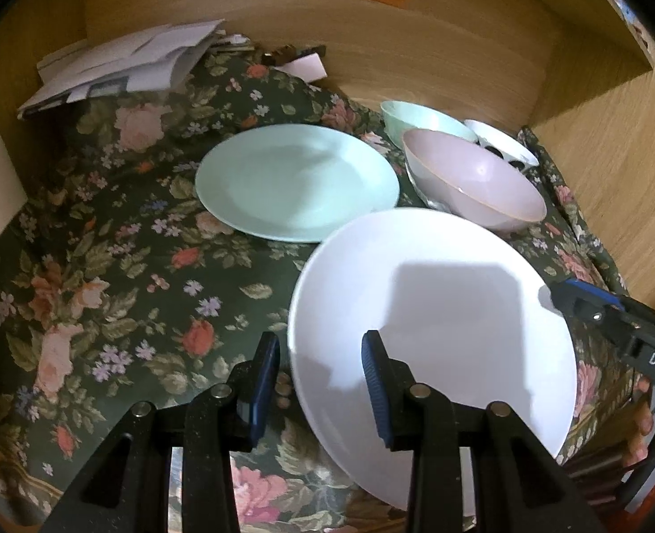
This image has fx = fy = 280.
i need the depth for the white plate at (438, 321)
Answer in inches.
~6.2in
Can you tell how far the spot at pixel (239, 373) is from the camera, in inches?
~3.5in
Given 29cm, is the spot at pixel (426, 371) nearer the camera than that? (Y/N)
Y
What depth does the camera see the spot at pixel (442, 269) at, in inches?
~7.0in
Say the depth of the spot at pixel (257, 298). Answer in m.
~0.160m
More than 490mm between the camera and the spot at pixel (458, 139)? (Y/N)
N
